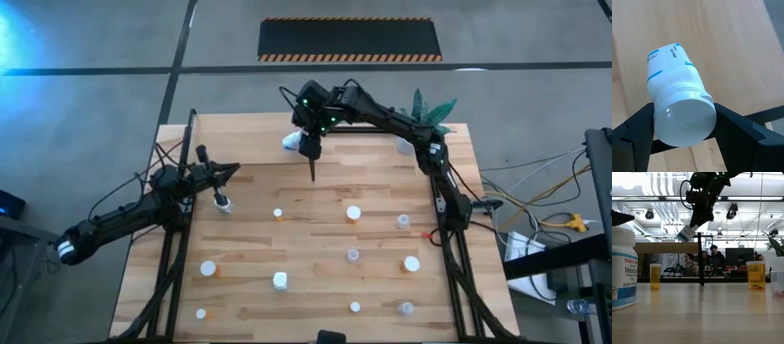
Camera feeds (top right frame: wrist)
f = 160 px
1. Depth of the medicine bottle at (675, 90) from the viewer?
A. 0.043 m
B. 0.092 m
B
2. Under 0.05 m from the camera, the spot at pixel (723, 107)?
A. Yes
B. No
B
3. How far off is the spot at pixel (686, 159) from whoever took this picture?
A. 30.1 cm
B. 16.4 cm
A
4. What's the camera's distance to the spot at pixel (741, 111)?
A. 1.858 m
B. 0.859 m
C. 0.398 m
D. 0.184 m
D
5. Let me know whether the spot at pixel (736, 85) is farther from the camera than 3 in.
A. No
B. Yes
B
